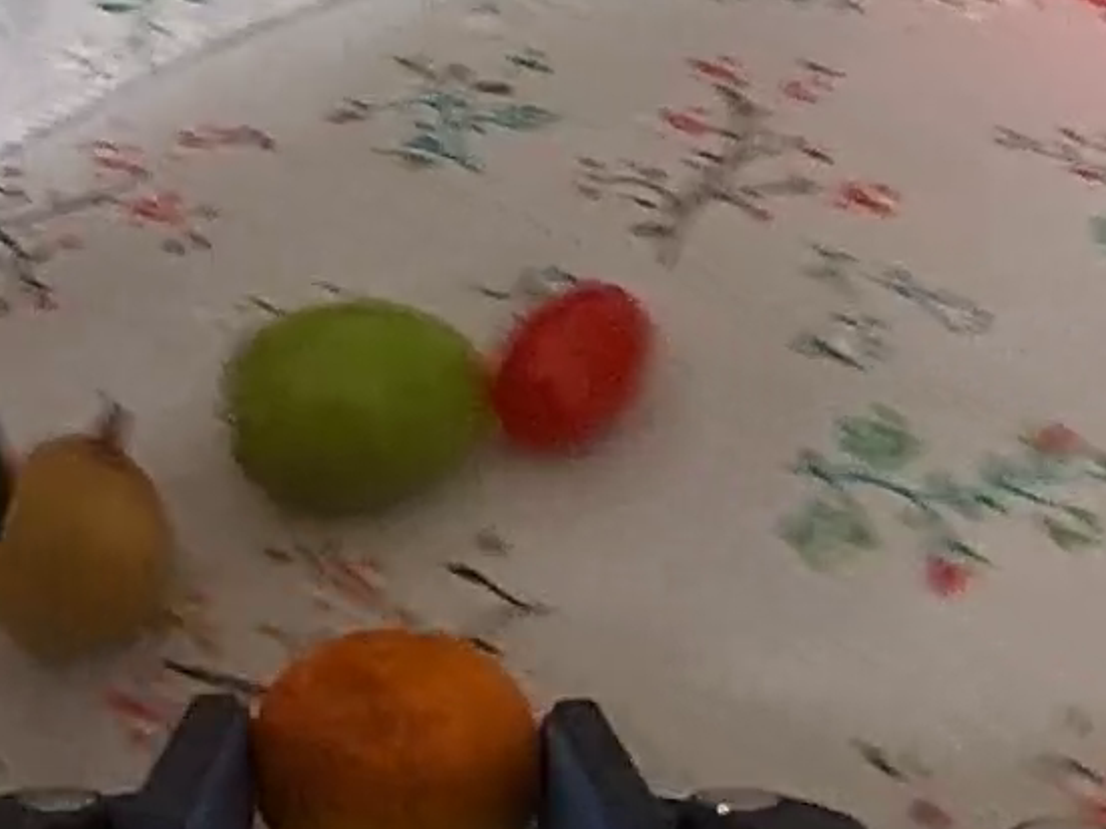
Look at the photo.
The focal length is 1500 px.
[request] With an aperture of 4 cm, is the gripper too narrow for the small red fruit seen at <581, 360>? (yes/no)
[reply] no
[request] In terms of distance from the camera, is the tangerine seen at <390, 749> closer or farther than the small red fruit seen at <581, 360>?
[reply] closer
[request] Compared with the tangerine, is the small red fruit seen at <581, 360> on the right or the left in the picture?
[reply] right
